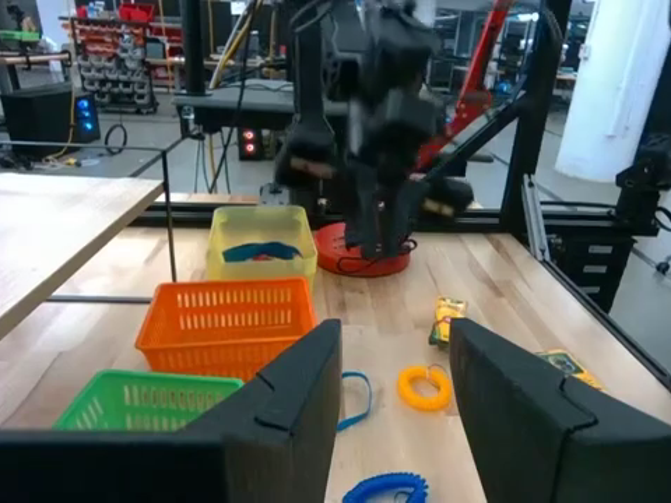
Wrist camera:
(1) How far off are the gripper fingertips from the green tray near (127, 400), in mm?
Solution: 308 millimetres
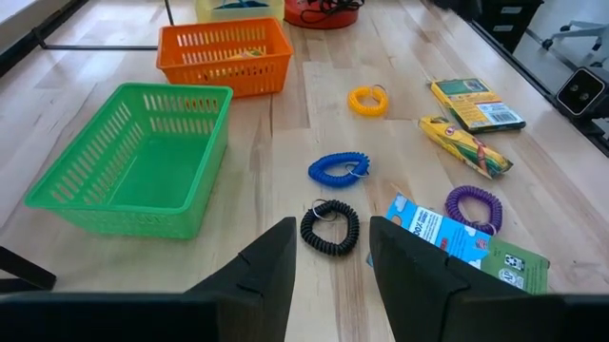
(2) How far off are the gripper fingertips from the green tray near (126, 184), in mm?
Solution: 251 millimetres
